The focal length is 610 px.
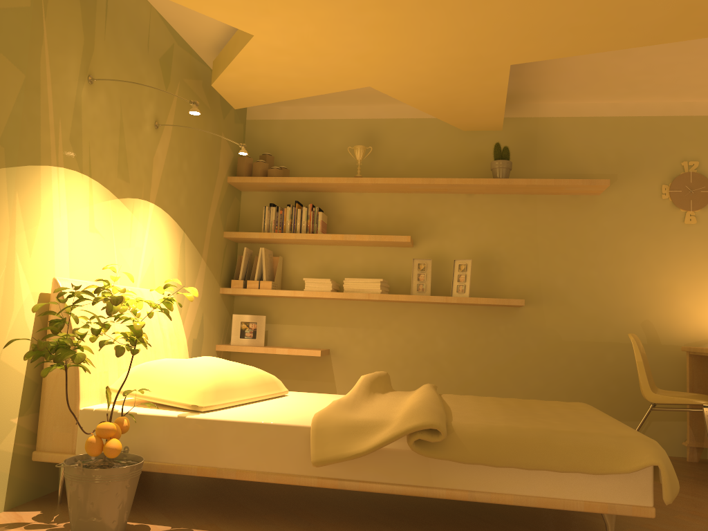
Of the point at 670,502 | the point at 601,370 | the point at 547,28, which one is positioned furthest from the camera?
the point at 601,370

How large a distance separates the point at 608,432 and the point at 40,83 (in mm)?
2496

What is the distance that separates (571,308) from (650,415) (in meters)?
0.86

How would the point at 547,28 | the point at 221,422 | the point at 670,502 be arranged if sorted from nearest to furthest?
the point at 670,502 < the point at 221,422 < the point at 547,28

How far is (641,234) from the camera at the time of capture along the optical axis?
4.19 meters

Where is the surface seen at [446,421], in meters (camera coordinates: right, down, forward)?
(0.32, 0.55, 2.15)

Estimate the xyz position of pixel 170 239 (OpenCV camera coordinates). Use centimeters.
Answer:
(-107, -15, 356)

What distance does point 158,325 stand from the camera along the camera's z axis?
3148 mm

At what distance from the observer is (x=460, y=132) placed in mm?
4468

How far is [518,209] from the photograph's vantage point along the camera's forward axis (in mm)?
4346

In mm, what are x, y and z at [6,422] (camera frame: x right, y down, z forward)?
(-1300, 586, 2294)

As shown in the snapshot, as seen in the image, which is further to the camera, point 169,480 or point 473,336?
point 473,336

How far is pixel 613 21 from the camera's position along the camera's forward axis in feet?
8.95

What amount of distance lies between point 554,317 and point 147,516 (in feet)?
9.66

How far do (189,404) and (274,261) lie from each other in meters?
2.22

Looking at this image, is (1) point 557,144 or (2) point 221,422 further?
(1) point 557,144

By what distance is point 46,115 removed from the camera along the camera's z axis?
2463mm

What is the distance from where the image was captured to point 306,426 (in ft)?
7.32

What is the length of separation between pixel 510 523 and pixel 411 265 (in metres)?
2.24

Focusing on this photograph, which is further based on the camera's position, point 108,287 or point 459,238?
point 459,238

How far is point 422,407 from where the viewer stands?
2164 mm

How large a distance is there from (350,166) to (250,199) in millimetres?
802

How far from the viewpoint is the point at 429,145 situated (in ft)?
14.7
